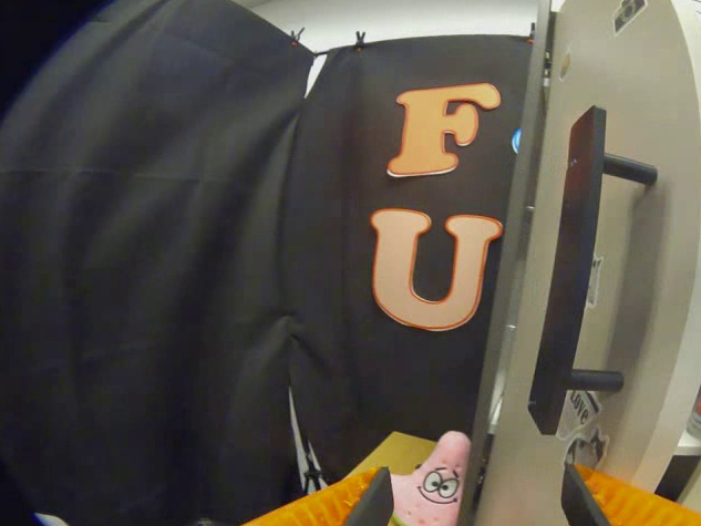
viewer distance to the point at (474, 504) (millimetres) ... 329
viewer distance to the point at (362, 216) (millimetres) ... 917
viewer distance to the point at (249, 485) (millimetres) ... 755
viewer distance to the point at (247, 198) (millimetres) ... 863
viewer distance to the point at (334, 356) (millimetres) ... 919
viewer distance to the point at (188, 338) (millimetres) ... 715
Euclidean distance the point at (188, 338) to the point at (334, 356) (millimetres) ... 396
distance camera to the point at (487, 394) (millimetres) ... 320
